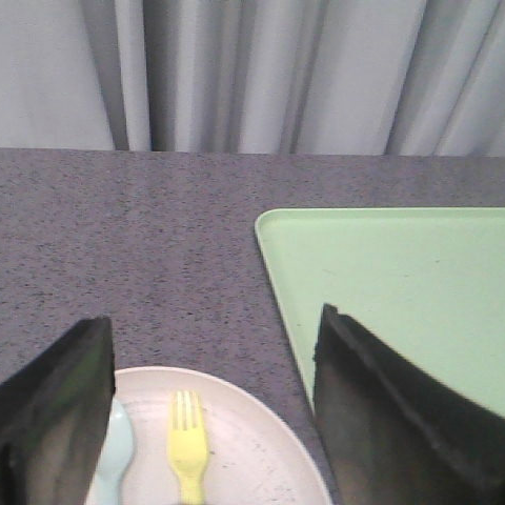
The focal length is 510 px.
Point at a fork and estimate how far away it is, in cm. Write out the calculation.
Pixel: (187, 441)
Edge pixels: (167, 447), (207, 447)
Size in pixels = 207 − 167 = 40 px
True size ≈ 2.6 cm
Depth = focal length × true size / size in pixels = 510 × 2.6 / 40 = 33.1 cm
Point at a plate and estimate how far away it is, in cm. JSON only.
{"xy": [260, 463], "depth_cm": 32.7}
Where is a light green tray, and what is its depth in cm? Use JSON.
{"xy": [447, 284], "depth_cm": 47.4}
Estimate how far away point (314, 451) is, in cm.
34.5
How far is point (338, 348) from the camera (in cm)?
10.2
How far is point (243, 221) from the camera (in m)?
0.538
